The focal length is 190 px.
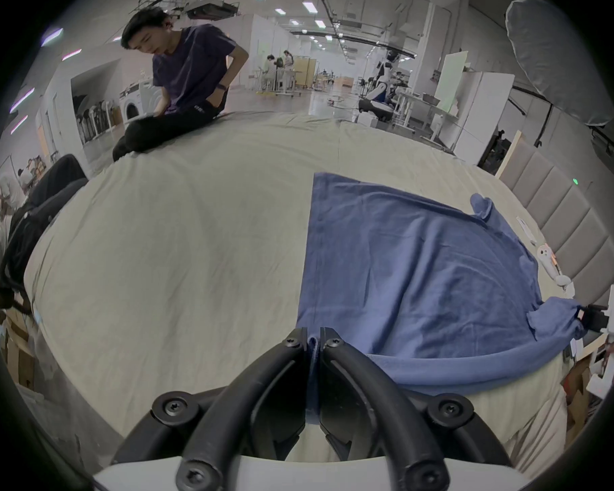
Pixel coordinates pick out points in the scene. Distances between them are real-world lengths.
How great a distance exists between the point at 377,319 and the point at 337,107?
459.8 cm

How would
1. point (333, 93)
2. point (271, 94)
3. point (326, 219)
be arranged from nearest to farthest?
point (326, 219) → point (271, 94) → point (333, 93)

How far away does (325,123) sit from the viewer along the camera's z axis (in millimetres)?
708

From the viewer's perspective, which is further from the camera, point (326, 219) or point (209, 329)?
point (326, 219)

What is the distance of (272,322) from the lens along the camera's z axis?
0.630ft

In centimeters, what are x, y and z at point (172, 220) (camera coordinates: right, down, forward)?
(-22.7, -4.2, 27.2)

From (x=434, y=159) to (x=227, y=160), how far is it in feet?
2.588

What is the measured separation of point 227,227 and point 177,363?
19.7cm

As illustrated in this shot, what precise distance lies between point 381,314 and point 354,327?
3.5cm

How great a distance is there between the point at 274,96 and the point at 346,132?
496.0 centimetres

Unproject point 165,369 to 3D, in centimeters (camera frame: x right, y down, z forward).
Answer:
(-15.0, 12.9, 13.8)

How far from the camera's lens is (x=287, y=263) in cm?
24.4

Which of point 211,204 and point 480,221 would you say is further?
point 480,221

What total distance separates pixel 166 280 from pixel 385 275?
0.957ft

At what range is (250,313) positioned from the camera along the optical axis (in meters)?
0.196

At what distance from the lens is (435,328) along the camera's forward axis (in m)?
0.192

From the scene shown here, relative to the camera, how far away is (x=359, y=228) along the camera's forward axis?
300 mm

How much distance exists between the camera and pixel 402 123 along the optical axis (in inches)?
125.63

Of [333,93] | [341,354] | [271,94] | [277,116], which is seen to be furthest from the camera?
[333,93]

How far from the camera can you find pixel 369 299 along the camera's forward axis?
0.218 meters

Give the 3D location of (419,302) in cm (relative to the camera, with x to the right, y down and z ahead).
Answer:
(14.7, 7.4, 21.5)

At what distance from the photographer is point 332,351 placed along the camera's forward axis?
80mm

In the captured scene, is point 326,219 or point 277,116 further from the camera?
point 277,116
